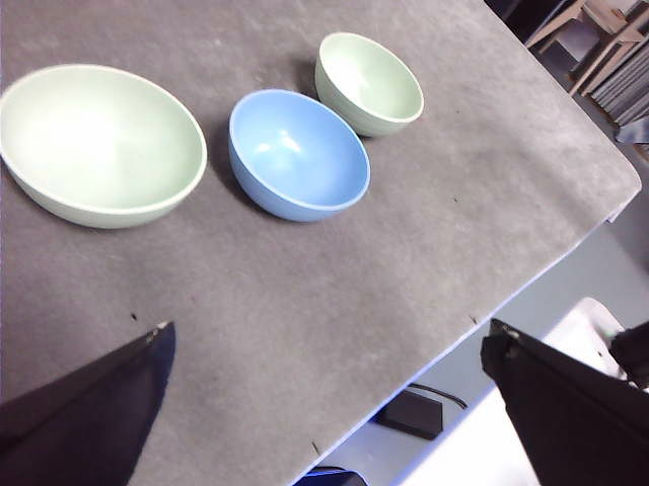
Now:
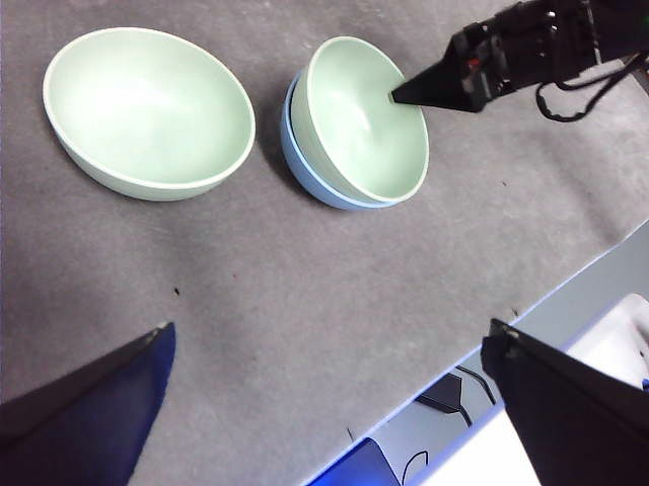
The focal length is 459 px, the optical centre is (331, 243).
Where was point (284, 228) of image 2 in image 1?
[242, 250]
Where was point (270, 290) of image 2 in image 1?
[229, 310]
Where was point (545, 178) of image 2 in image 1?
[494, 193]
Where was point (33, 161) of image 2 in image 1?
out of view
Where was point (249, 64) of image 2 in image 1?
[202, 97]
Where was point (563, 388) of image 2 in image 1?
on the gripper
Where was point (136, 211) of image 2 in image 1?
[91, 240]
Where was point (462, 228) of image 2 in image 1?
[418, 243]
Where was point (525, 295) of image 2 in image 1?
[483, 303]
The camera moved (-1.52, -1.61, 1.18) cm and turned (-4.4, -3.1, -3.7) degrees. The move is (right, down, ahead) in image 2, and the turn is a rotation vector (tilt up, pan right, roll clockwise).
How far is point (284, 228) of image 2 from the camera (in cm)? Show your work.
In image 1: (242, 250)
Lens distortion: small
With the camera's turn undone = (242, 250) rotated by (4.4, 3.1, 3.7) degrees = (268, 210)
Disparity in y = 210 - 228 = -18 px
Pixels from centre = 210 - 243 = -33 px
Depth = (focal length · move down - pixels from centre · move ahead) / disparity = (459 · (-1.61) - (-33) · 1.18) / (-18) = (-738.99 - (-38.94)) / (-18) = -700.05 / (-18) = 38.9 cm
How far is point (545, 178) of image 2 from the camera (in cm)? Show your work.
In image 1: (494, 193)
Lens distortion: small
With the camera's turn undone = (494, 193) rotated by (4.4, 3.1, 3.7) degrees = (529, 167)
Disparity in x = 529 - 545 = -16 px
Pixels from centre = 529 - 331 = 198 px
Depth = (focal length · move right - pixels from centre · move ahead) / disparity = (459 · (-1.52) - 198 · 1.18) / (-16) = (-697.68 - 233.64) / (-16) = -931.32 / (-16) = 58.2 cm
